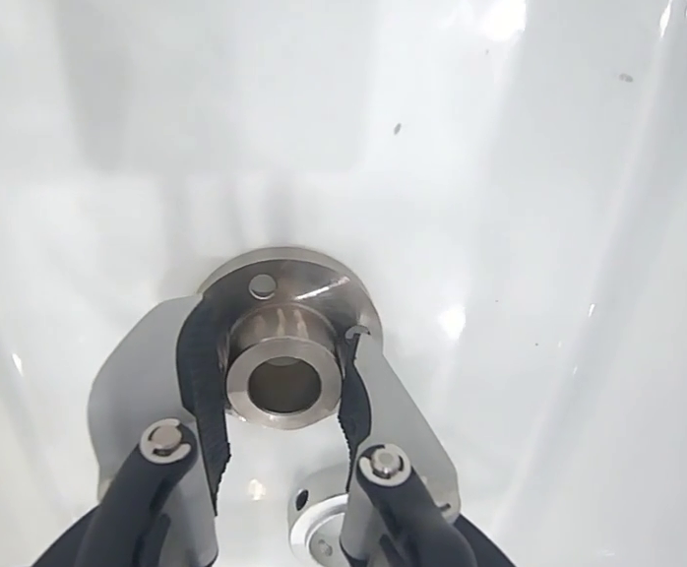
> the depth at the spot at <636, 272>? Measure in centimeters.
15 cm.
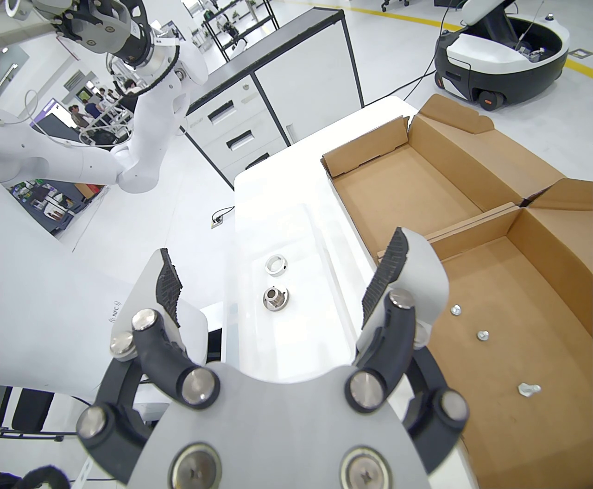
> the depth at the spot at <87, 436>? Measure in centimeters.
5 cm.
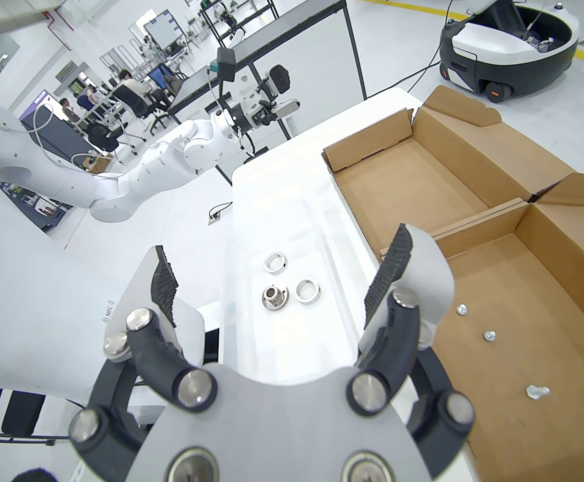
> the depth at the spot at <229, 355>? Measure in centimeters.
44 cm.
